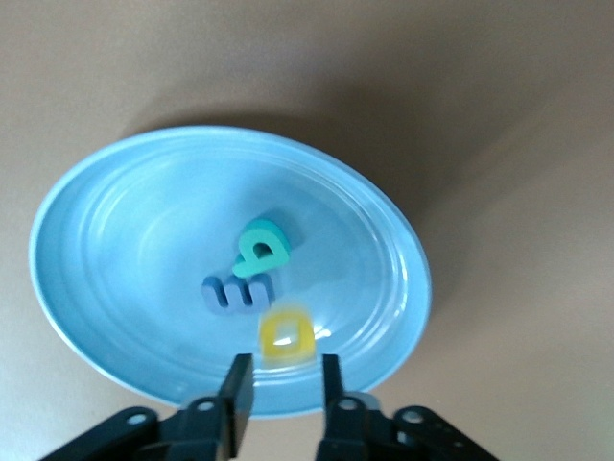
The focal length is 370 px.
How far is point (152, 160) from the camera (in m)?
0.159
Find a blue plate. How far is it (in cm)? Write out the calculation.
Position in the image: (115, 230)
Opposite edges: (29, 239), (429, 302)
Size in the image = sqrt((429 - 29)^2 + (302 - 239)^2) = 405 px
Real size ≈ 18.6 cm
Depth = focal length * real size / size in the image = 370 * 18.6 / 405 = 17.0 cm
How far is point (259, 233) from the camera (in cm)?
17.5
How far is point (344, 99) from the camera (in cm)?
15.4
